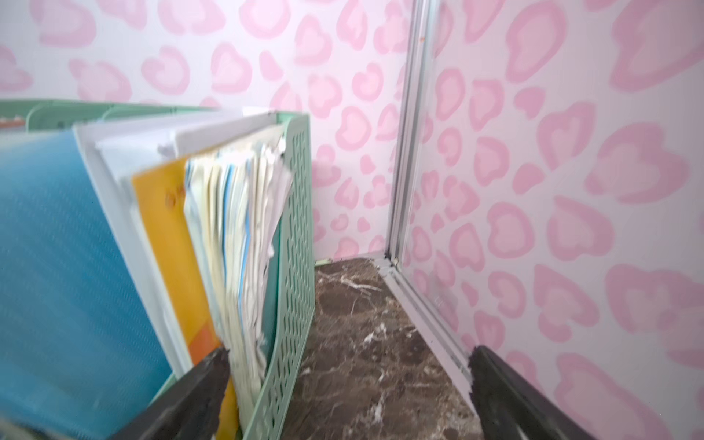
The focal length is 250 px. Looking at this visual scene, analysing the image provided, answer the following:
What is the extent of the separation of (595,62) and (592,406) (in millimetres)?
325

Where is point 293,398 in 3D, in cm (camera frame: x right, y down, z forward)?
(-6.4, 19.1, 28.5)

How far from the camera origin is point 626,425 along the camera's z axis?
0.773ft

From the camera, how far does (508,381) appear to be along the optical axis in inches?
2.95

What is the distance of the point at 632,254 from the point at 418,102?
13.83 inches

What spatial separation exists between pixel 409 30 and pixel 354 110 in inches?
6.05

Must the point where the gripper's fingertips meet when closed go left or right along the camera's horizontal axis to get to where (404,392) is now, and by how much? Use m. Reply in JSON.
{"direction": "right", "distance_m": 0.066}

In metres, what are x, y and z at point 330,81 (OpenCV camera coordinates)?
(-0.033, -0.222, 0.422)

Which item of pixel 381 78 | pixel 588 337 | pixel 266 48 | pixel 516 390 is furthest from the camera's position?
pixel 381 78

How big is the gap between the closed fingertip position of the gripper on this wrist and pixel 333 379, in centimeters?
25.0

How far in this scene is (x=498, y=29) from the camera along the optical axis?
1.026 ft

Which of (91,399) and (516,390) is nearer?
(516,390)

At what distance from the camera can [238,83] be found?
38.2 centimetres

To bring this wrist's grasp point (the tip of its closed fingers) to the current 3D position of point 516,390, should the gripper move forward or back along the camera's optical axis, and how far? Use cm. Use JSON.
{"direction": "back", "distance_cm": 2.3}

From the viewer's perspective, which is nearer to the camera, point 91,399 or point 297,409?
point 91,399

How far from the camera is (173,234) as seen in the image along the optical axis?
124 mm

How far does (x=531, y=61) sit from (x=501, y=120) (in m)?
0.063

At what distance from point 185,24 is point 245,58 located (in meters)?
0.079

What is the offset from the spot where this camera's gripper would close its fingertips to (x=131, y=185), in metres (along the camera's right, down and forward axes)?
(-0.091, -0.064, 0.007)

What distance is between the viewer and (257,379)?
0.637ft

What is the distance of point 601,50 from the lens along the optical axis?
22.7 cm

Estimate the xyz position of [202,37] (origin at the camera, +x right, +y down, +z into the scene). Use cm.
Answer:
(-20.8, -24.2, 34.9)

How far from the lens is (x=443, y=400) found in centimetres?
29.0

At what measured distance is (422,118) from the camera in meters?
0.462

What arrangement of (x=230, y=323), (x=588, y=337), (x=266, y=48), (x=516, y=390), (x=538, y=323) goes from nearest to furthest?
(x=516, y=390) → (x=230, y=323) → (x=588, y=337) → (x=538, y=323) → (x=266, y=48)

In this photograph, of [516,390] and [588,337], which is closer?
[516,390]

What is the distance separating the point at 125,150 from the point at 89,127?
23 millimetres
